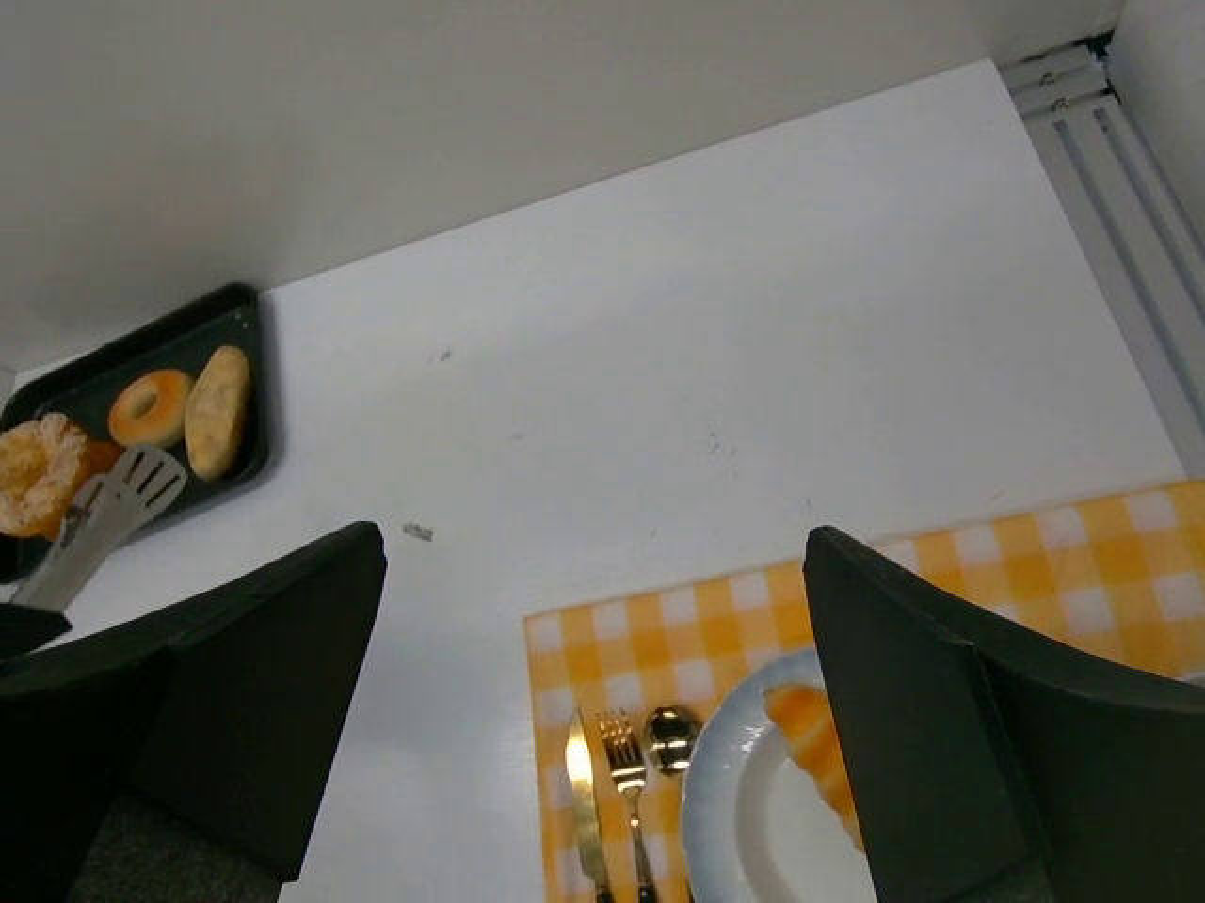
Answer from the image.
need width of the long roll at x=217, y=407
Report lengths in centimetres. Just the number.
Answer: 5.8
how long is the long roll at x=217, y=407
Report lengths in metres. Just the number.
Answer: 0.134
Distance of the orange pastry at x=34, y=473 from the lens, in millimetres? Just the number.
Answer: 687
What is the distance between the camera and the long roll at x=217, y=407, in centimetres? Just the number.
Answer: 69.8
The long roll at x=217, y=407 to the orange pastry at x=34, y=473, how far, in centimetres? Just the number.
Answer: 18.0
